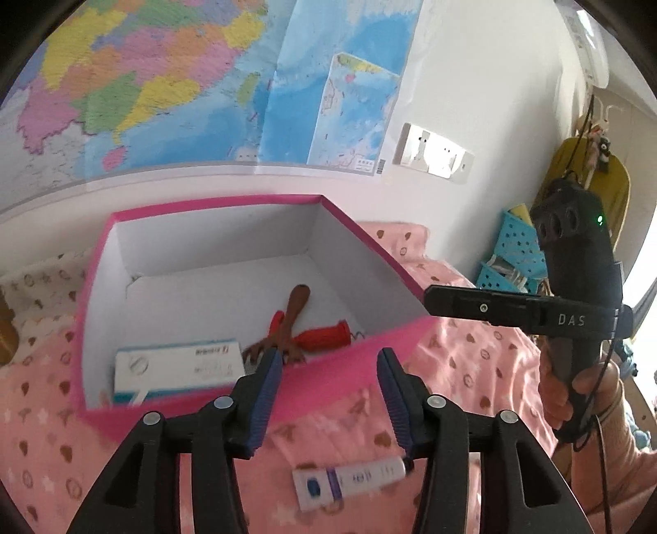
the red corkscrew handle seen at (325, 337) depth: 27.1 centimeters
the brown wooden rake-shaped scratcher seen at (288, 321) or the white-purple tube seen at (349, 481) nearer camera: the white-purple tube
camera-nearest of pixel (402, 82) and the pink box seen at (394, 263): the pink box seen at (394, 263)
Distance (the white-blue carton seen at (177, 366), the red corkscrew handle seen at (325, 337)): 15.5 centimeters
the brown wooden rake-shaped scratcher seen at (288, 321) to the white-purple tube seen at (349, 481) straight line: 18.0 centimeters
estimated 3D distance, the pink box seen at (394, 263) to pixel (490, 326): 28.0 centimeters
